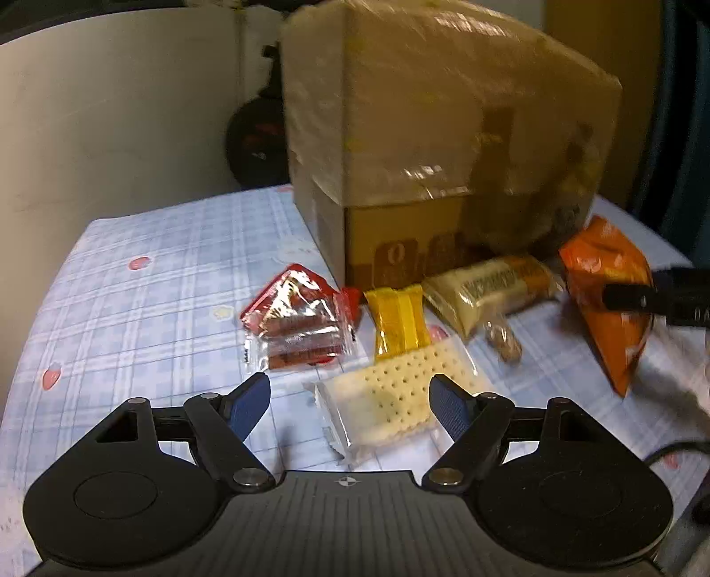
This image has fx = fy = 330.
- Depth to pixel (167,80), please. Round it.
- From the viewpoint of this photo, pixel (167,80) is 94 cm away.
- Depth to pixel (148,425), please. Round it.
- From the viewpoint of this photo, pixel (148,425) is 7 cm away.
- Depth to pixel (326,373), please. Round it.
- From the viewpoint of this photo, pixel (326,373) is 23 cm away.
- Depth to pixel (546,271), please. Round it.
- From the viewpoint of this photo, pixel (546,271) is 27 cm away.
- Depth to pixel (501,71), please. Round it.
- From the viewpoint of this photo, pixel (501,71) is 17 cm away.
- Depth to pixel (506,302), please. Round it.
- From the viewpoint of this photo, pixel (506,302) is 25 cm away.
